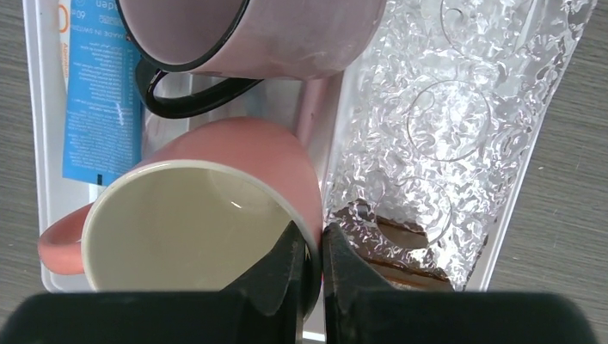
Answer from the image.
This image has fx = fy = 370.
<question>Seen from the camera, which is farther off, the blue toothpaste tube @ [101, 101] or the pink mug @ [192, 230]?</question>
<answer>the blue toothpaste tube</answer>
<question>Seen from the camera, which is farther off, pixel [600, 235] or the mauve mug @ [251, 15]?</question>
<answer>pixel [600, 235]</answer>
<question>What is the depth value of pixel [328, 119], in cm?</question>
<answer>22.2 centimeters</answer>
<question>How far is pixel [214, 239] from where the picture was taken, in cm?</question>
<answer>17.1 centimeters</answer>
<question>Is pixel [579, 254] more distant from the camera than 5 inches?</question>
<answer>yep</answer>
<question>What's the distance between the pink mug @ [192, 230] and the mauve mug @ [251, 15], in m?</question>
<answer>0.095 meters</answer>
